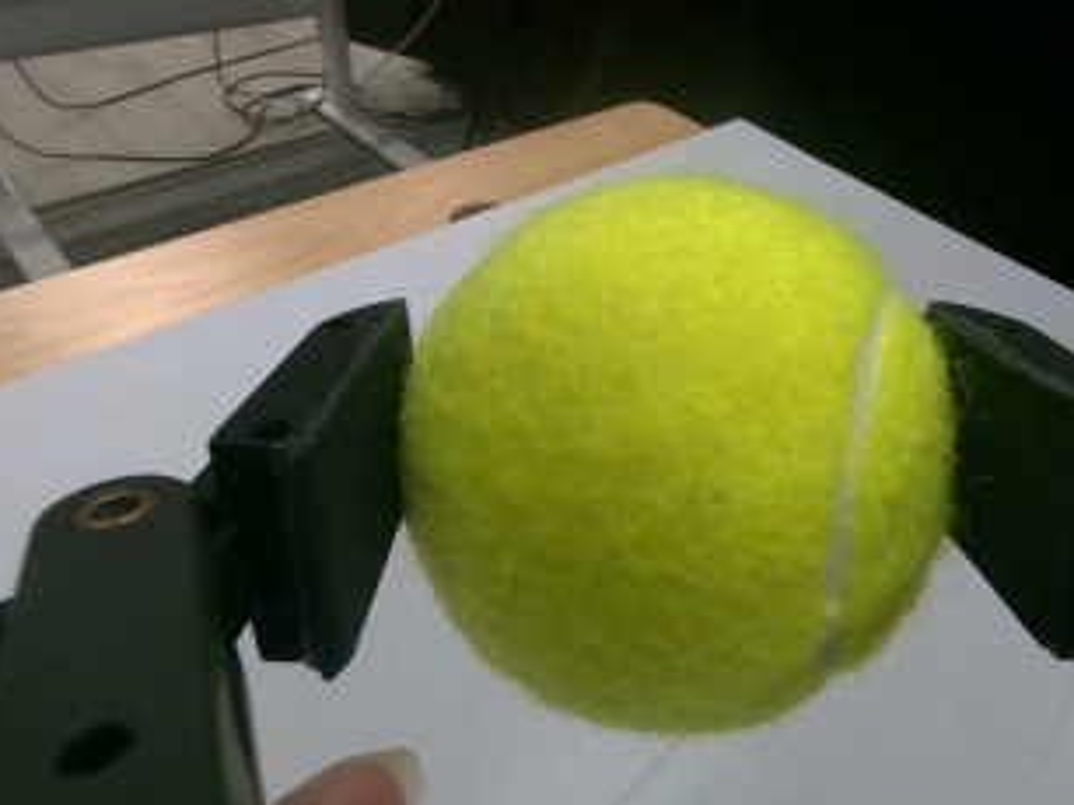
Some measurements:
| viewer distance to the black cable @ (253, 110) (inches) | 77.1 |
